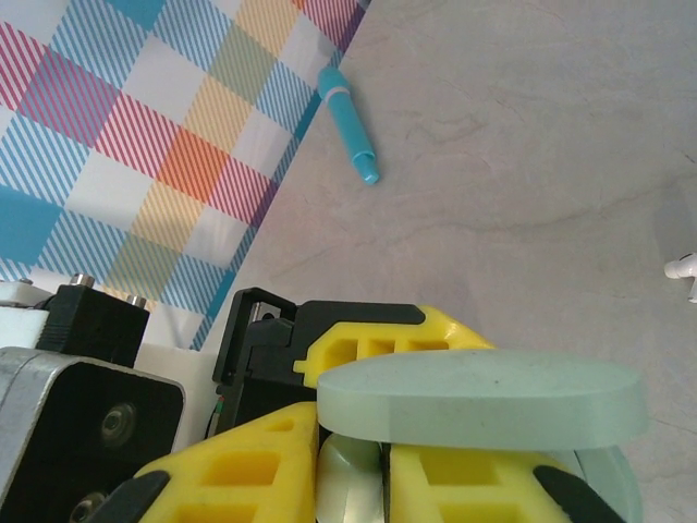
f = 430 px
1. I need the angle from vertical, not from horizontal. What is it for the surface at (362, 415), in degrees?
62
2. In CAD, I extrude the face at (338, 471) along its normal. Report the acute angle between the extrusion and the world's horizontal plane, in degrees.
68
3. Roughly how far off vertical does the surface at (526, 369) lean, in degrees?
23
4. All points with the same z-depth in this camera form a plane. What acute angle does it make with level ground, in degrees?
47
